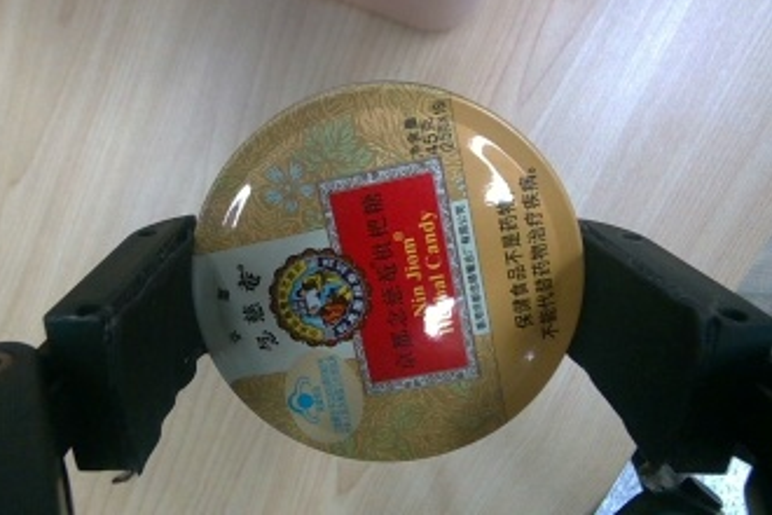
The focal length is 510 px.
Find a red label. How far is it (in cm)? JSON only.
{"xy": [387, 214], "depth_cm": 8.5}
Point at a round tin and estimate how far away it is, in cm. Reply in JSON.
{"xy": [387, 261], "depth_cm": 8.7}
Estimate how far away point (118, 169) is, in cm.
26.6
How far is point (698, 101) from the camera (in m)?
0.221
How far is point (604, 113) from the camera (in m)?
0.227
